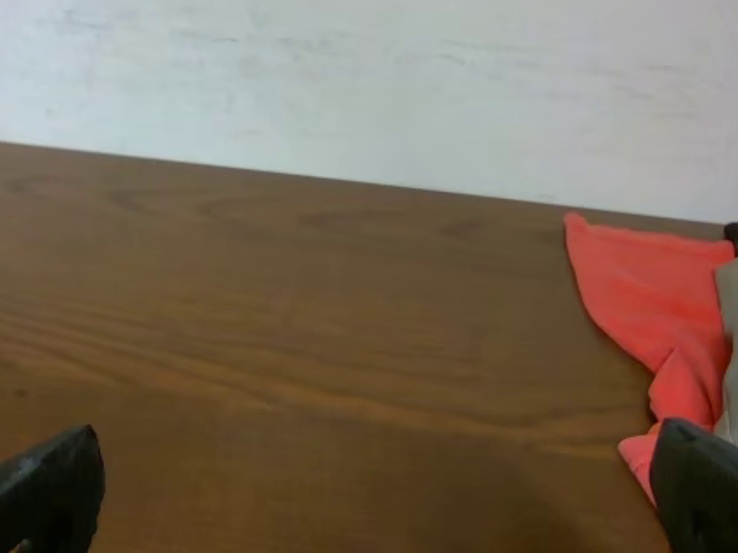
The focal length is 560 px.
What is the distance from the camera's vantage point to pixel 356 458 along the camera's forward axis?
0.304 m

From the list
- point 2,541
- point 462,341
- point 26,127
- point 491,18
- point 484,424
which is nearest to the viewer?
point 2,541

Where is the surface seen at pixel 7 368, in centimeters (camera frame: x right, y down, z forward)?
(-22.1, 5.6, 34.3)

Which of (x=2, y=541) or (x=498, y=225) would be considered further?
(x=498, y=225)

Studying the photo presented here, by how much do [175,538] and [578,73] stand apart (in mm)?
491

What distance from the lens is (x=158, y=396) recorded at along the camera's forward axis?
33.2 centimetres

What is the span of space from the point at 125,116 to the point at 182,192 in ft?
0.416

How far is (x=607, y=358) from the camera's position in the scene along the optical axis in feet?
1.271

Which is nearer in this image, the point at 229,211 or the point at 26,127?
the point at 229,211

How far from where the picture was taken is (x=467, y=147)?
0.565 metres

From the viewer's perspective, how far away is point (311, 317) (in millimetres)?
406

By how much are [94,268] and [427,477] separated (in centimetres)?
30.6

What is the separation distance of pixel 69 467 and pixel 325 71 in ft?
1.686

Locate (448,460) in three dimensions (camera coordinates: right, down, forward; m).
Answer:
(0.043, 0.100, 0.307)

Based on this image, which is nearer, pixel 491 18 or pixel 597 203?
pixel 491 18

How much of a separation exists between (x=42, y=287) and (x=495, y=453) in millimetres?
339

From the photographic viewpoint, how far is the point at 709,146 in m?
0.533

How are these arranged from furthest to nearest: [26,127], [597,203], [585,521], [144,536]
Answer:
[26,127] → [597,203] → [585,521] → [144,536]

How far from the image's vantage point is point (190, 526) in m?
0.266

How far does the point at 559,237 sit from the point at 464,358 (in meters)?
0.215

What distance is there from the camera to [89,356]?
35.6cm

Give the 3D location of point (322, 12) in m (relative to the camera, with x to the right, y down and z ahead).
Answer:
(-0.044, -0.247, 0.518)

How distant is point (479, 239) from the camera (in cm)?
52.0
